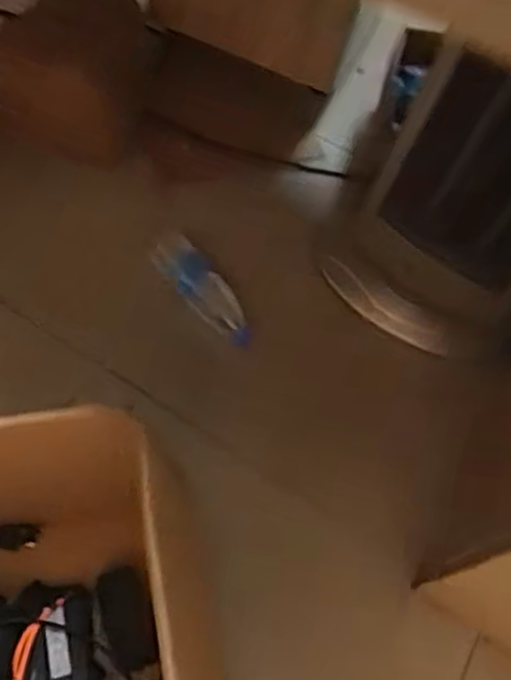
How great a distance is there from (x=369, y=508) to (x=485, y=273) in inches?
14.57

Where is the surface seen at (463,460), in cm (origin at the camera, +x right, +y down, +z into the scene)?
(28.7, 16.5, 96.6)

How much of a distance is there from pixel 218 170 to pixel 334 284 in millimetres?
290

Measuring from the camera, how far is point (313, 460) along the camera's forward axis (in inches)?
39.06

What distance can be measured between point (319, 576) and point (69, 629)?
1.212 feet

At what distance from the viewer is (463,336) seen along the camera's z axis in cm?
99.5

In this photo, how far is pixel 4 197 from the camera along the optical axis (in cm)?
101.1

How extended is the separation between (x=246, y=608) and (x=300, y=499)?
0.573ft

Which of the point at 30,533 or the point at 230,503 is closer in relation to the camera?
the point at 30,533

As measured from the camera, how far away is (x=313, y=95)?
124.3 centimetres

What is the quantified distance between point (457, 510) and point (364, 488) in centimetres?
12.7

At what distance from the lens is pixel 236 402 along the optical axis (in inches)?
39.64

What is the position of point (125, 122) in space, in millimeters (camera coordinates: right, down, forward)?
(-213, -359, 1068)

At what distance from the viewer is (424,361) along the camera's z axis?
3.324ft

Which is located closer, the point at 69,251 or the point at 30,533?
the point at 30,533

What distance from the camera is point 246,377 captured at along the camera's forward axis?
39.98 inches

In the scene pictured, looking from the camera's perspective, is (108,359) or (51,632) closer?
(51,632)

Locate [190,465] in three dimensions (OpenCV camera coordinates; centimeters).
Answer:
(-9.6, 18.3, 99.1)

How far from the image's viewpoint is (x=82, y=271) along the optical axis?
3.375 feet

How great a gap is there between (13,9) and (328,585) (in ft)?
3.143

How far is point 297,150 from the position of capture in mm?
1145
